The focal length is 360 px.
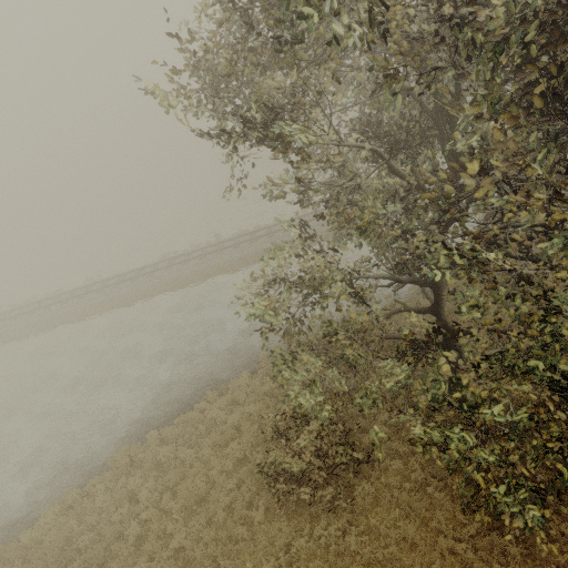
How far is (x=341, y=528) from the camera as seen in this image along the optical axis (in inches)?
369

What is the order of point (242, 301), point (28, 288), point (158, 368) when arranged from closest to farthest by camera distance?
point (158, 368)
point (242, 301)
point (28, 288)

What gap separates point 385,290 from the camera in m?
18.9

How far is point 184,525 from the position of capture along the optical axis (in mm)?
11034

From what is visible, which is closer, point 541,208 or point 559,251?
point 541,208

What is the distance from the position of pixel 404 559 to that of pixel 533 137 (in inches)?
382

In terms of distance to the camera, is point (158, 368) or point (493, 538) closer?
point (493, 538)

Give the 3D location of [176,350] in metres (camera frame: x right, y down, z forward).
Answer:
(-5.91, 3.77, 20.21)

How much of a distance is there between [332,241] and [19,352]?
2590 centimetres

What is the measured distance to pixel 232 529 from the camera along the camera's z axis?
32.9ft

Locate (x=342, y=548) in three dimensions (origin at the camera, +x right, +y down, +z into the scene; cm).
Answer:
(153, 692, 875)

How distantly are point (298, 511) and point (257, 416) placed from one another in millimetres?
4152

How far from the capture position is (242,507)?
10663 millimetres

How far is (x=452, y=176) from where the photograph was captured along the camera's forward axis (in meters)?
6.75

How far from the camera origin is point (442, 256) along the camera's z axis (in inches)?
228

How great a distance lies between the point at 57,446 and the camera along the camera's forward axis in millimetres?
16448

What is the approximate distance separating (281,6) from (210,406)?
13.4 m

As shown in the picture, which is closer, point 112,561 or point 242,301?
point 112,561

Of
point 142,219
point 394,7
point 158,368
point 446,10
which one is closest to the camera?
point 394,7
